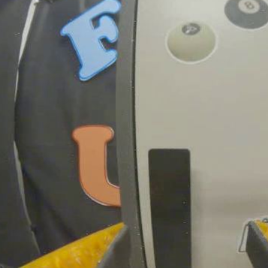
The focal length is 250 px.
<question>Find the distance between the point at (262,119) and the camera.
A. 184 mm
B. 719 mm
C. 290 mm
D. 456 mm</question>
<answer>A</answer>
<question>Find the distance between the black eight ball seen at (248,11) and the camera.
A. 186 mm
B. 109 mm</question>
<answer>A</answer>
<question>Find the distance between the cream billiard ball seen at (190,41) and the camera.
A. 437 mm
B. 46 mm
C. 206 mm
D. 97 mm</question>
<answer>C</answer>
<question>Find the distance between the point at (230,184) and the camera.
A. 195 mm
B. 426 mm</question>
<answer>A</answer>
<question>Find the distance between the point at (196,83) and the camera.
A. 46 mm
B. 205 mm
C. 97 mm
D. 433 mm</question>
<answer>B</answer>
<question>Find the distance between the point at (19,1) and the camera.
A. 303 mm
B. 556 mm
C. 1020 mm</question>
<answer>C</answer>
